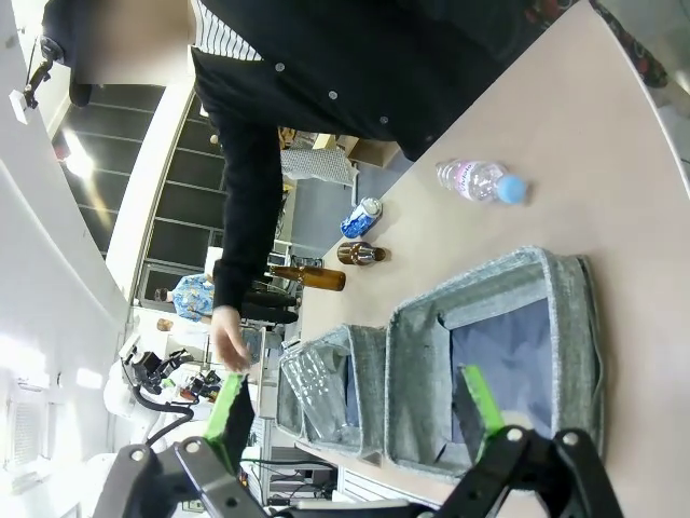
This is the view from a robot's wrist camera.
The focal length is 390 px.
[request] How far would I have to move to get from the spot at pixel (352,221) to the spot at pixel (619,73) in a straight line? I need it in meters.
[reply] Close to 0.65 m.
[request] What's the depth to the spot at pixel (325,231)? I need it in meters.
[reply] 4.17 m from the camera.
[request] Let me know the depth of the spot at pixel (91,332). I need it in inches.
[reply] Around 148 in.
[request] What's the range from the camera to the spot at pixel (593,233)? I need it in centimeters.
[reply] Somewhere near 33 cm.
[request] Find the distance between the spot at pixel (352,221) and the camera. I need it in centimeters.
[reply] 88 cm.
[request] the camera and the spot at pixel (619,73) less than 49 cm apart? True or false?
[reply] true
